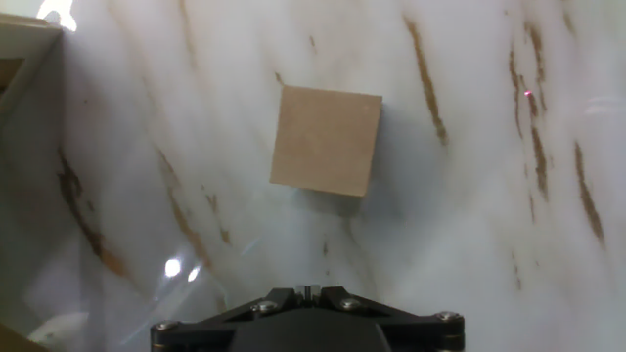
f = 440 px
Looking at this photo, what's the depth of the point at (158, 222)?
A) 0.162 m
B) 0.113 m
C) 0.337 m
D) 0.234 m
C)
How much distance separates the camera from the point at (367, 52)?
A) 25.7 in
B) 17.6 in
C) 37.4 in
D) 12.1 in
D)
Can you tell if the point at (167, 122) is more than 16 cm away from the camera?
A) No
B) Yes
B)
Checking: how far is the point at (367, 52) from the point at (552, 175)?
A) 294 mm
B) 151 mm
B)
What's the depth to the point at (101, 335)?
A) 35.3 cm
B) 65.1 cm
A)
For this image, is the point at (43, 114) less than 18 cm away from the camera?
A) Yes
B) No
B)
